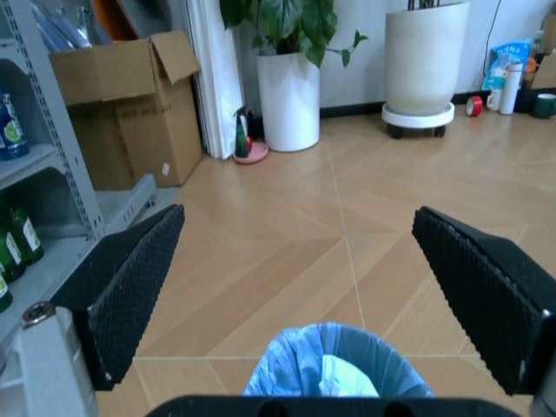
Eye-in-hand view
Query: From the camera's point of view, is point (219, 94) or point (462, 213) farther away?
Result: point (219, 94)
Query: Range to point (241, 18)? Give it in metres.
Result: 1.4
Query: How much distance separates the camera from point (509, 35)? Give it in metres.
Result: 1.8
